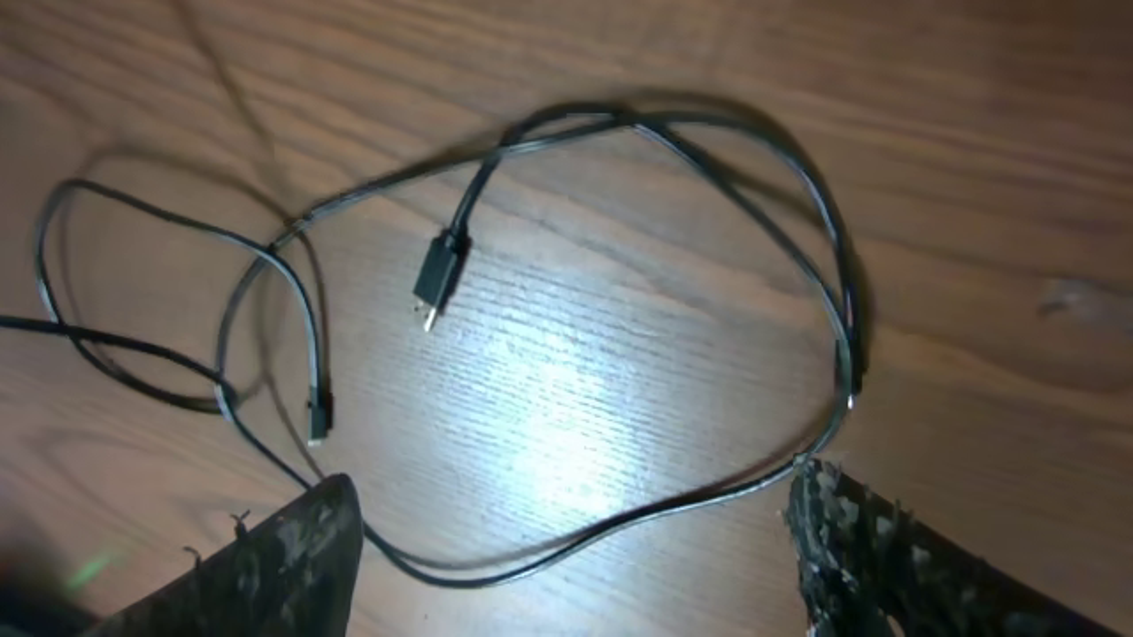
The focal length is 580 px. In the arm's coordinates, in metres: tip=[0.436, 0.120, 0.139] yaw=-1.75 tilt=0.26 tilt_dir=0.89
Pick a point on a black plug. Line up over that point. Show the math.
Black plug: pixel (447, 255)
Spot straight below the gripper: (645, 297)
Error right in the image ≈ -0.082 m
Error up in the image ≈ 0.014 m
Image right, in the arm's axes = (cos(yaw), sin(yaw)) = (cos(-1.75), sin(-1.75)) = (-0.178, -0.984)
Image up, in the arm's axes = (-sin(yaw), cos(yaw)) = (0.984, -0.178)
Move = error right · image right + error up · image up = -0.082 · (-0.178, -0.984) + 0.014 · (0.984, -0.178) = (0.028, 0.078) m
Target = tip + move = (0.436, 0.120) + (0.028, 0.078) = (0.464, 0.198) m
Length of the move = √(0.028² + 0.078²) = 0.083 m
Already lined up (within 0.02 m)? 0.083 ≥ 0.02, so no
